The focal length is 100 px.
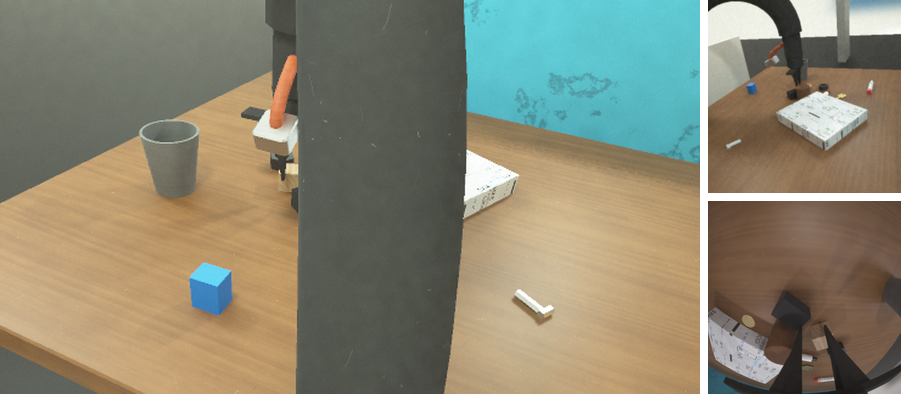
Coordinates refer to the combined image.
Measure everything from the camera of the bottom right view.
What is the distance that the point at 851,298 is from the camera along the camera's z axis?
132 mm

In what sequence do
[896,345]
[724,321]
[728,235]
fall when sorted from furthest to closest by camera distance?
[896,345], [724,321], [728,235]

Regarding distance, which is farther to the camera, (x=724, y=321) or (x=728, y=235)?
(x=724, y=321)

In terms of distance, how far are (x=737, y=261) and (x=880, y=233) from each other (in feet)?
0.69

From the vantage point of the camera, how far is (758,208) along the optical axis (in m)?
0.08

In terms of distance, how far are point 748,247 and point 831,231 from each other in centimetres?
10.5

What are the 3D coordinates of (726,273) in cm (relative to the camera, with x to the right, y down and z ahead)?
(-11.6, -3.6, 11.1)

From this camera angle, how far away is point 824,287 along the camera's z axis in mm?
125

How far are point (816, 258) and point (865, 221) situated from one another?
9.5 cm

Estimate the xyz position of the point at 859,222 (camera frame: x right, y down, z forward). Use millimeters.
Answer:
(74, -100, 90)

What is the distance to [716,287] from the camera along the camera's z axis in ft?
0.39

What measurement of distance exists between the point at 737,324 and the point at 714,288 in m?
0.08

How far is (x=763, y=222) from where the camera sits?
0.294ft

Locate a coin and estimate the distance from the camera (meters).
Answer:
(748, 321), 0.140 meters

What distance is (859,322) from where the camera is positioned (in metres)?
0.15

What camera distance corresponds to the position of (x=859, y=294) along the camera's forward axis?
0.427ft

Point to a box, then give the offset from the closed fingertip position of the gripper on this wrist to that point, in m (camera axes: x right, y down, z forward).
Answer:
(740, 348), offset (-0.122, 0.052, 0.014)

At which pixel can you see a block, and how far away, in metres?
(791, 311), 0.107 metres

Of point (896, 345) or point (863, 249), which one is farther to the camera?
point (896, 345)

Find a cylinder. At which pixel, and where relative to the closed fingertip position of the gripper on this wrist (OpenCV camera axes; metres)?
(780,343), offset (-0.037, 0.015, -0.016)

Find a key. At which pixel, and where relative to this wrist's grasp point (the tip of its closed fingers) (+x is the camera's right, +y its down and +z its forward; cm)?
[807, 367], offset (-0.3, 13.2, 8.0)

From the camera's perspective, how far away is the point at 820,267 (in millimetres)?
115

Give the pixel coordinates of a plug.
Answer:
[808,357]
